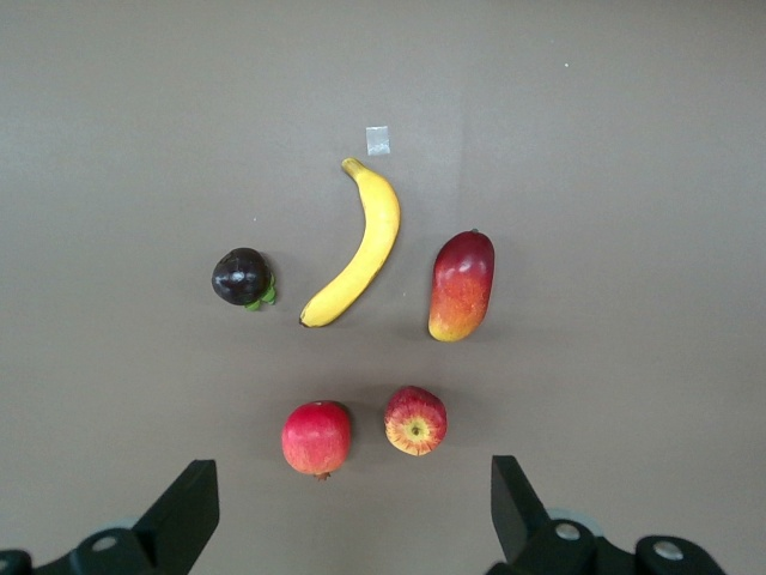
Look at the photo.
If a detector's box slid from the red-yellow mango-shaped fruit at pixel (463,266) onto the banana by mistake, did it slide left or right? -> Left
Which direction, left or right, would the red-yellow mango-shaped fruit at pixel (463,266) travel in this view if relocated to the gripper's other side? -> Left
